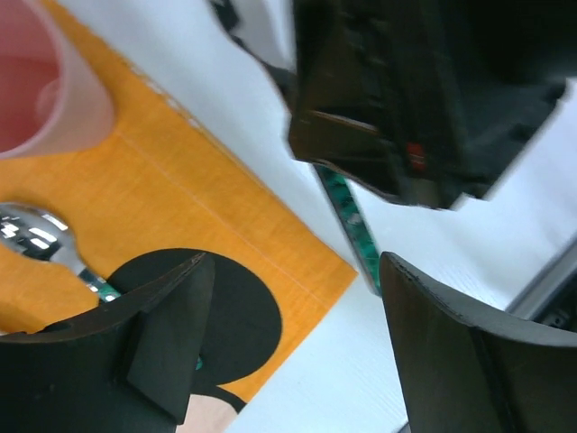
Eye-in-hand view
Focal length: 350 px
Prompt: Turning the photo upside down by flipping it top to bottom, on which side would the spoon at <36, 239> appear, left or right?
Response: left

Prompt: If I push the pink cup at <36, 81> from its left side, will it move away from the centre or toward the centre of the photo?
Response: toward the centre

Prompt: To centre the pink cup at <36, 81> by extending the frame, which side should I extend, right or left?
Response: left

